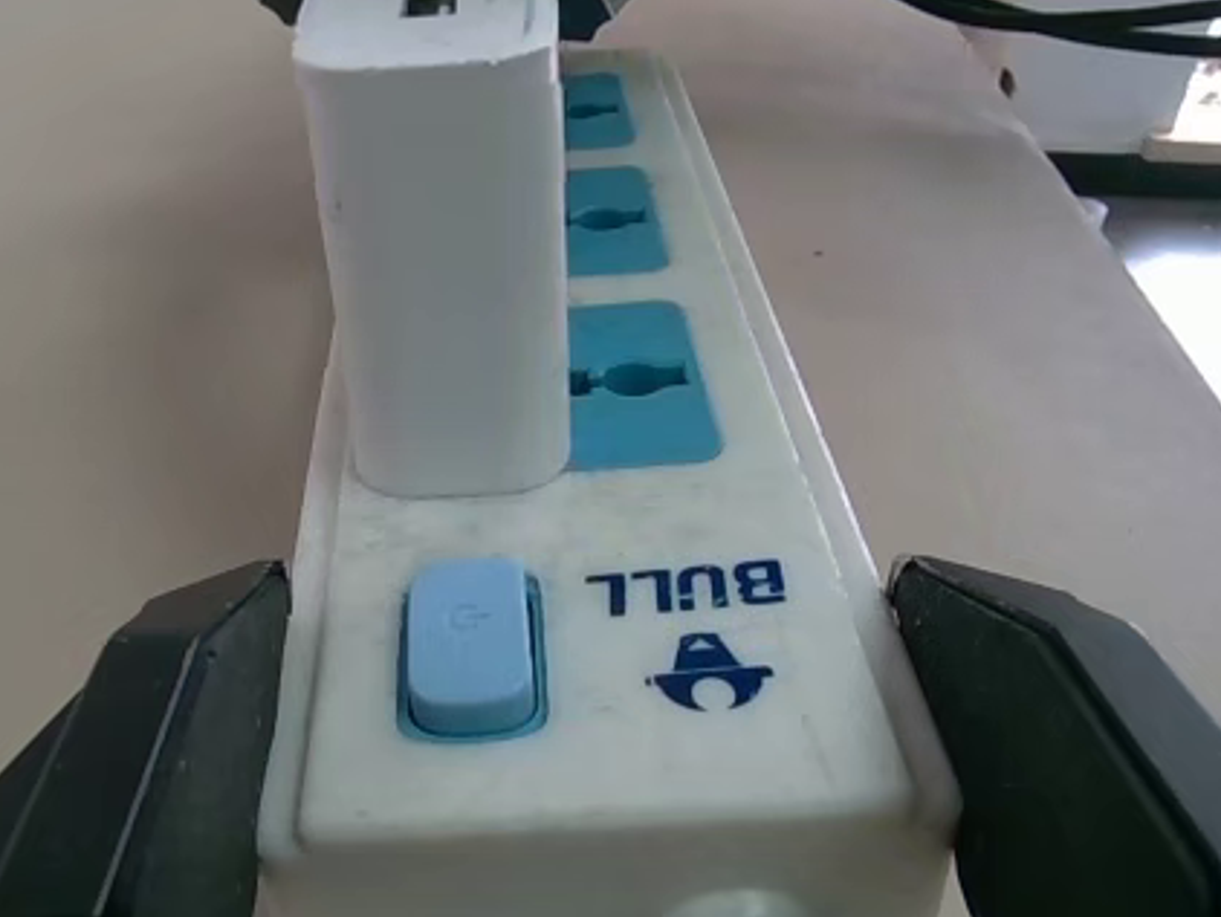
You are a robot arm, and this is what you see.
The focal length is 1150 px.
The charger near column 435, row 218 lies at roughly 4.0 in from the camera.
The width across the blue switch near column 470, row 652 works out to 0.5 in.
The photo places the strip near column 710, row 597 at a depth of 4.2 in.
